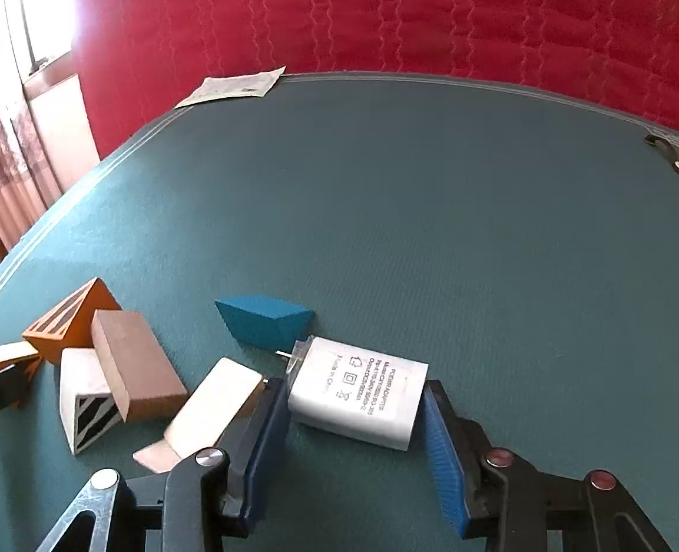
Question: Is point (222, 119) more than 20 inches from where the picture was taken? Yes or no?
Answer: no

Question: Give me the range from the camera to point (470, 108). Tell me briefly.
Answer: Looks like 12.9 inches.

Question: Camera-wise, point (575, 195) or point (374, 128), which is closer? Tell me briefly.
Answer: That would be point (575, 195).

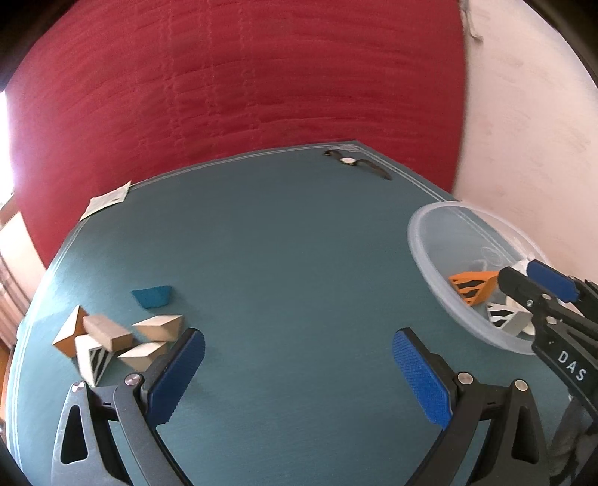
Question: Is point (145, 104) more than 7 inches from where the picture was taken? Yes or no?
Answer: yes

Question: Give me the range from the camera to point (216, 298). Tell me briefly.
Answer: Looks like 7.8 inches.

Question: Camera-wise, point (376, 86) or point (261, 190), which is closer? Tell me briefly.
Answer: That would be point (261, 190).

